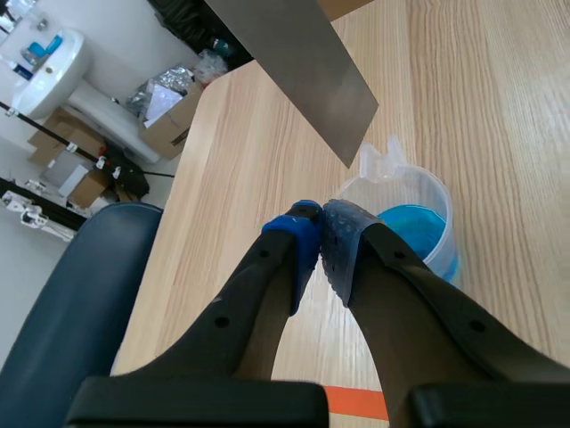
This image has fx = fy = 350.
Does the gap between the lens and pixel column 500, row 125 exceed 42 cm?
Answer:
No.
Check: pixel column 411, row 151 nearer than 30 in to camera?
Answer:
Yes.
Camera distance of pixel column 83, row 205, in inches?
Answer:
81.7
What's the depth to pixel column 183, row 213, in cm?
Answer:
53.7
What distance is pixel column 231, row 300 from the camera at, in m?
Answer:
0.073
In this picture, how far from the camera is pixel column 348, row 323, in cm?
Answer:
31.4
